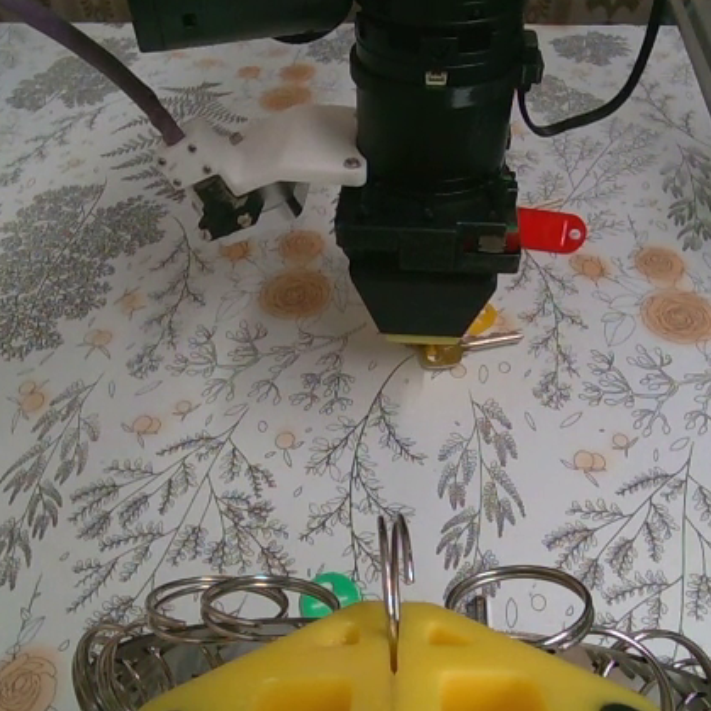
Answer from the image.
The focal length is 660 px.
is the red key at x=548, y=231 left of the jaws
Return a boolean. False
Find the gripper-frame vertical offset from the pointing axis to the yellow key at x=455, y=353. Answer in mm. Shift 53 mm down.
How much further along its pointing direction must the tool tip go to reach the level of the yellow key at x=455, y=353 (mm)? Something like 232 mm.
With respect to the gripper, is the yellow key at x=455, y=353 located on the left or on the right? Should be right.
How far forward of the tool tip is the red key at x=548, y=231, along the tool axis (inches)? About 12.0 in, forward only.
